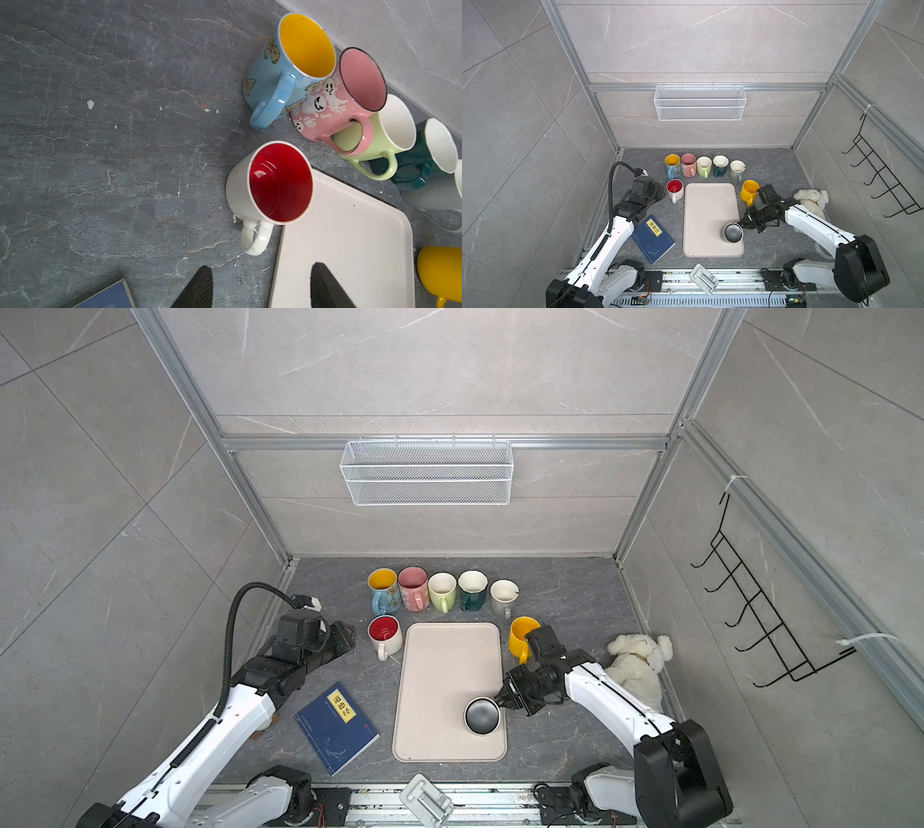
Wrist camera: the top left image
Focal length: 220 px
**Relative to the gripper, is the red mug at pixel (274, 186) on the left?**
no

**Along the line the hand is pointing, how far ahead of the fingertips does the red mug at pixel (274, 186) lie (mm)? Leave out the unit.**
193

